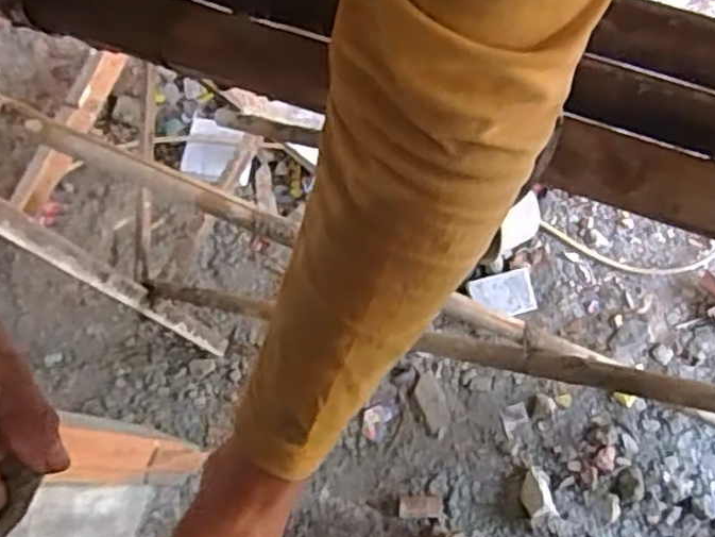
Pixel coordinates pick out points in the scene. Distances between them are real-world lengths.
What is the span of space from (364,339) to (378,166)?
8.0cm

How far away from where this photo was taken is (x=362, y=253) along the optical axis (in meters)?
0.325

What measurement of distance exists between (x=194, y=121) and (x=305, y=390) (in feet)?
7.683

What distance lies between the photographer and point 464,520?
2075 millimetres

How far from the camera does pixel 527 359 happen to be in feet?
3.874

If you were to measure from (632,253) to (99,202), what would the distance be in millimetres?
1716

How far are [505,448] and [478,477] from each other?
114 mm

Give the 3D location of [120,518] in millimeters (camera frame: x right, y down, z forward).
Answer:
(-570, 631, 2075)

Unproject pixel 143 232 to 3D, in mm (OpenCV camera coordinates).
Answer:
(-476, -88, 1886)

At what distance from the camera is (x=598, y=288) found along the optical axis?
218.6 cm

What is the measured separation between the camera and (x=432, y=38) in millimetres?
252

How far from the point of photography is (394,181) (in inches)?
11.99

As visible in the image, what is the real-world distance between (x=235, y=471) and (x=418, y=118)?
0.642ft

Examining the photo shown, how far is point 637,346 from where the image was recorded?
2091mm

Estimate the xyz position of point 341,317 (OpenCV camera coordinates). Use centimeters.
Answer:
(-0.4, 2.1, 33.7)

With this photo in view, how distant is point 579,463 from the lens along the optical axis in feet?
6.740

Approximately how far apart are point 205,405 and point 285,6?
185.1cm

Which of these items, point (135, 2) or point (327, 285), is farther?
point (135, 2)

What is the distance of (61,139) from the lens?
3.369 ft
